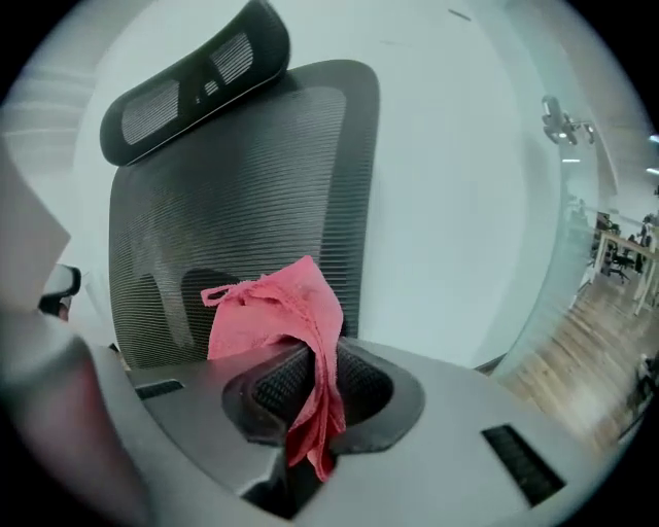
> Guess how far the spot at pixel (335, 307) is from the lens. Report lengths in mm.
102
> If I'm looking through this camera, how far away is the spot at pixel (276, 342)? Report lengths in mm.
91
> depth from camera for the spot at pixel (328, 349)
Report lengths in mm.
93
